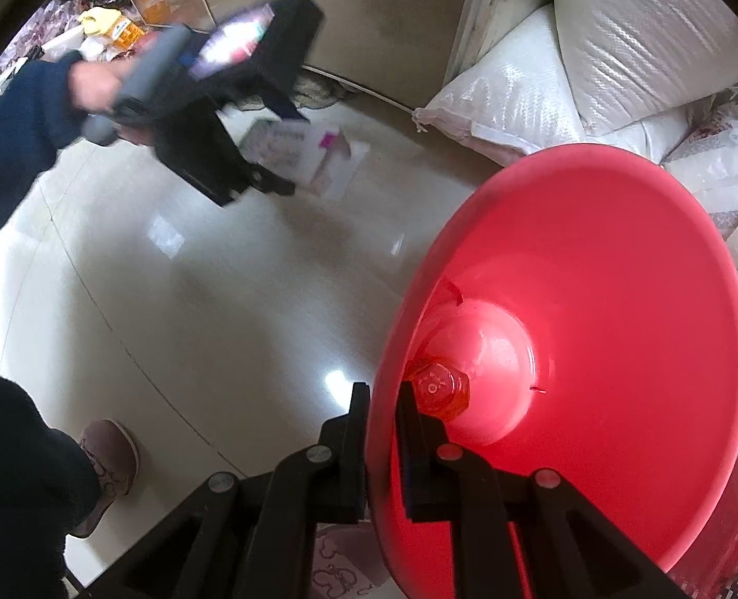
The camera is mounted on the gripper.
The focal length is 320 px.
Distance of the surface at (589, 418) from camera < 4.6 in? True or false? false
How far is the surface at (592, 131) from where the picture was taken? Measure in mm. 178 mm
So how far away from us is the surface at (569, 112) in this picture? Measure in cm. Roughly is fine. 18 cm
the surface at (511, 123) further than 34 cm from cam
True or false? false
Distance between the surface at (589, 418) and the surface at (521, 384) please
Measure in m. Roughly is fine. 0.05 m
